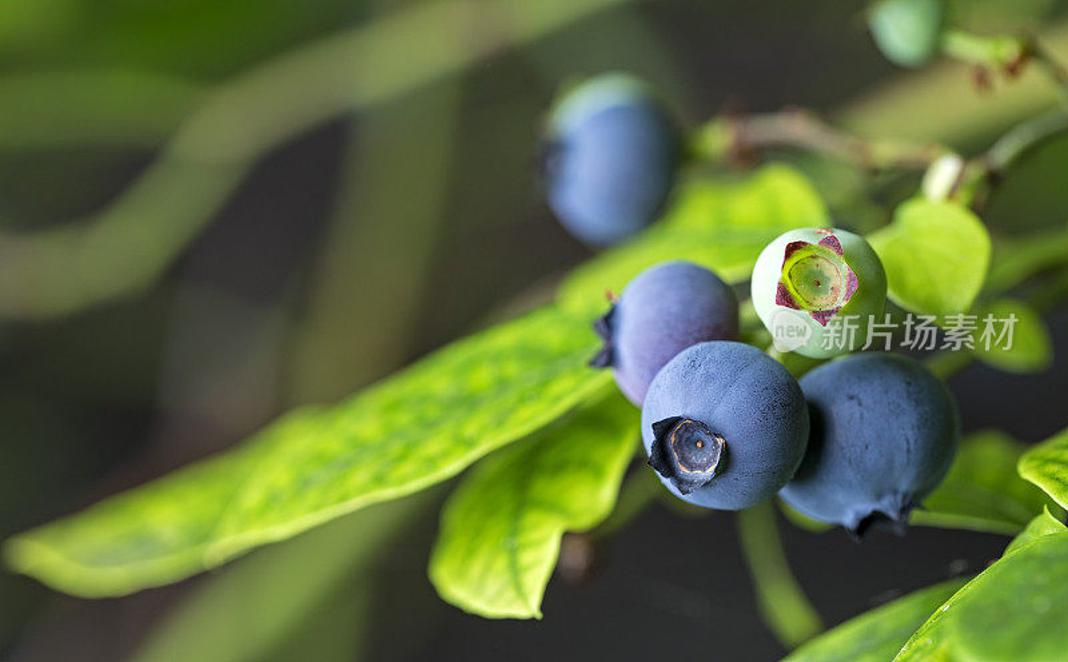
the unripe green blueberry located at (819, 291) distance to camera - 11.3 cm.
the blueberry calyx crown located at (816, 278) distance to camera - 11.3 cm.
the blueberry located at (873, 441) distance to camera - 12.2 cm.
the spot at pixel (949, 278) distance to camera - 12.6 cm.
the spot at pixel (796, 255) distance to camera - 11.1 cm.
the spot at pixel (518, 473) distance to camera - 14.9 cm.
